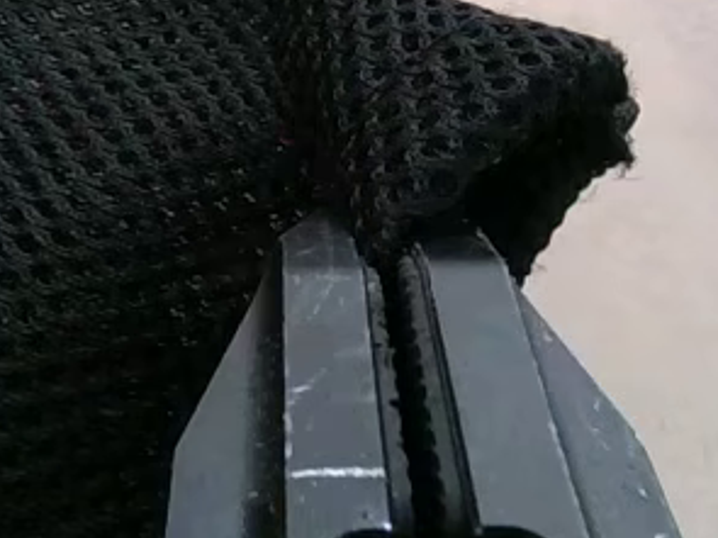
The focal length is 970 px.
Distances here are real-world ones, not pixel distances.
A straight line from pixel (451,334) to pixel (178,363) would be 3.6 cm long.
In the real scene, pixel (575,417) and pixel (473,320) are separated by 1.0 cm, point to point.
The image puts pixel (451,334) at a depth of 7.0 cm.
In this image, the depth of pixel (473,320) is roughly 7.1 cm.
